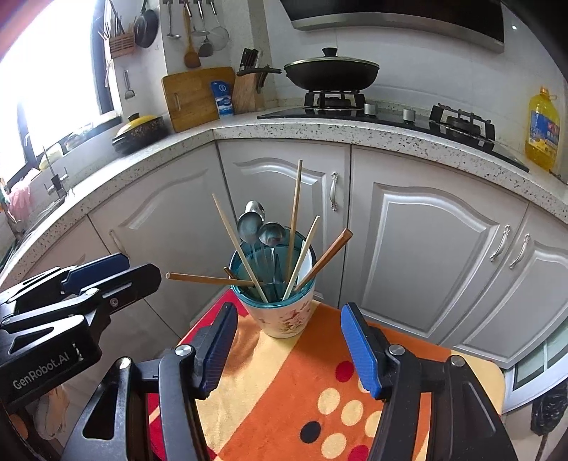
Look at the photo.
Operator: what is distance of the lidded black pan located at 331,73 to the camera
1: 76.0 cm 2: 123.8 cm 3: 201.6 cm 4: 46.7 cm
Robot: 4
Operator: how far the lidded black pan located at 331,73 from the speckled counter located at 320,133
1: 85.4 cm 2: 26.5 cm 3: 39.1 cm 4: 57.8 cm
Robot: 2
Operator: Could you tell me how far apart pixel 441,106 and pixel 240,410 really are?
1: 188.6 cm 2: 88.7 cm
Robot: 2
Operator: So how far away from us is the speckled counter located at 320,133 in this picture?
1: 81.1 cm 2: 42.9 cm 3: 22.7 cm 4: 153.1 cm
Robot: 2
